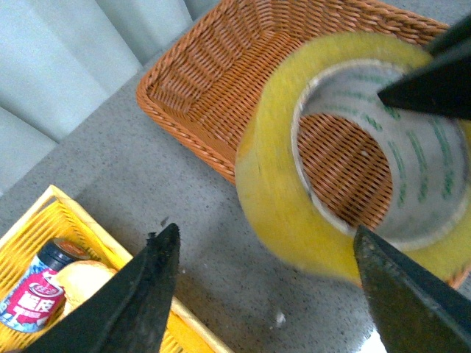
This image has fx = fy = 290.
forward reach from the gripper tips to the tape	5.8 cm
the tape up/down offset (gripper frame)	up: 4.1 cm
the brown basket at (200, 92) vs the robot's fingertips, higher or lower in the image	higher
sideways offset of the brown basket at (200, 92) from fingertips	left: 5.4 cm
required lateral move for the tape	right
